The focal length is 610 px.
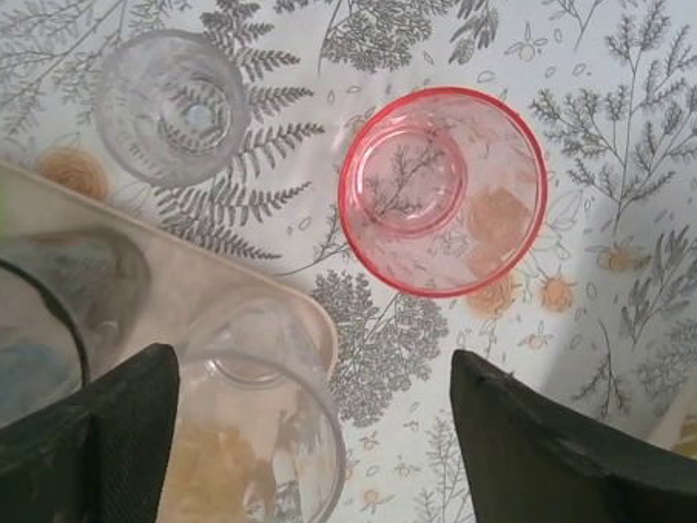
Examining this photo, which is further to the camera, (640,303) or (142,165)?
(640,303)

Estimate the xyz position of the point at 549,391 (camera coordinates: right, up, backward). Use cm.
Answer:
(11.9, -7.7, -36.3)

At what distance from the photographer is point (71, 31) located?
0.995 feet

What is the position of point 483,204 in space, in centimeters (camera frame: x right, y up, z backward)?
(7.3, 3.1, -33.5)

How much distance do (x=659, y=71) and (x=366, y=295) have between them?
19.4 cm

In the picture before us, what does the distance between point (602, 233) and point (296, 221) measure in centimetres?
17.0

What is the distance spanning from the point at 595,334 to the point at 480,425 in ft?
0.87

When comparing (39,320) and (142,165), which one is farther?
(142,165)

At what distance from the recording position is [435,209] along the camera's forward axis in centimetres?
33.5

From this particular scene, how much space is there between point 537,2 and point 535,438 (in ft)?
0.94

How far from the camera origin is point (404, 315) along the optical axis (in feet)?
1.14

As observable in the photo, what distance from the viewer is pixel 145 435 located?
11.4 cm

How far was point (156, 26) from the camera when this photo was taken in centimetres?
30.6

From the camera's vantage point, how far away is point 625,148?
1.106 ft

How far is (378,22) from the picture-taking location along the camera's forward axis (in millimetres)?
314

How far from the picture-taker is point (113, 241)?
31.6cm
